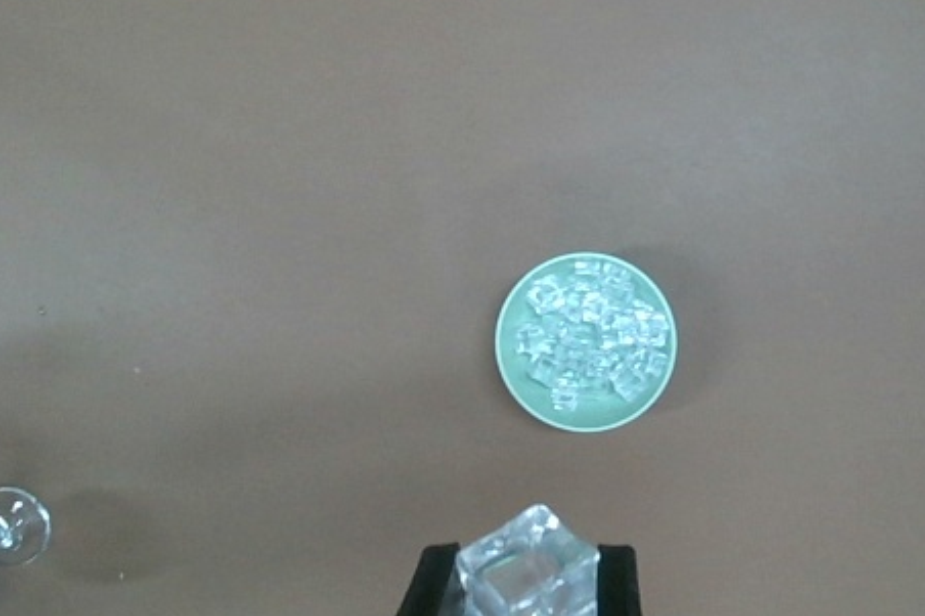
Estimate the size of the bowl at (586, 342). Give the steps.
Actual size ≈ 13.8 cm
Edge pixels: (586, 252), (586, 432)
Apparent size = 432 - 252 = 180 px
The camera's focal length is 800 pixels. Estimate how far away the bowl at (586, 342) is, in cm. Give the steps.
Depth = focal length · actual size / apparent size = 800 · 13.8 / 180 = 61.3 cm
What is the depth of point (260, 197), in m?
0.65
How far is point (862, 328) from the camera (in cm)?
63.2
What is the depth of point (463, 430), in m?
0.65
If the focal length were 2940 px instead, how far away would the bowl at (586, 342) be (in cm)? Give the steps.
Depth = focal length · actual size / apparent size = 2940 · 13.8 / 180 = 225.4 cm
